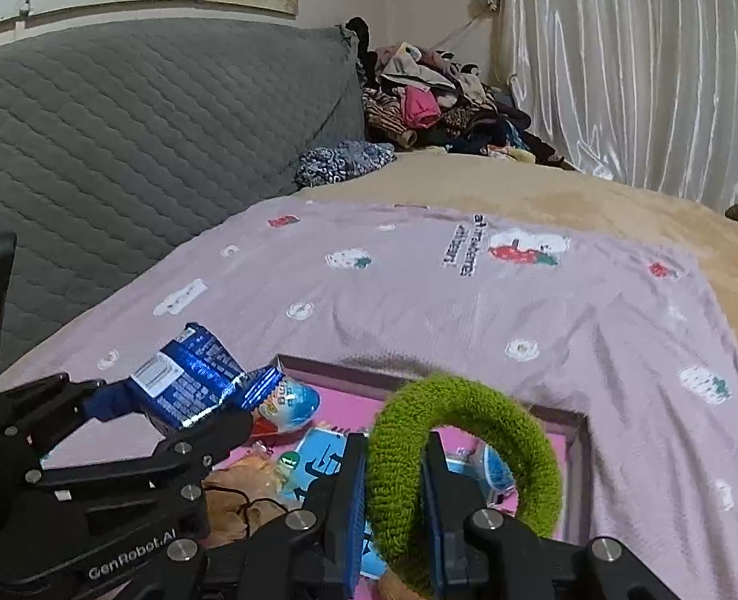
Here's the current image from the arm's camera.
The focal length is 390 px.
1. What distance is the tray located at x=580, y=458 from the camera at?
0.263 m
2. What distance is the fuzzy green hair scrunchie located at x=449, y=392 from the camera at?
0.122 m
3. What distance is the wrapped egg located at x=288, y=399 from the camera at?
0.311 m
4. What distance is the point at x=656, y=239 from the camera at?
0.703 m
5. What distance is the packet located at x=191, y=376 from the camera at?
0.168 m
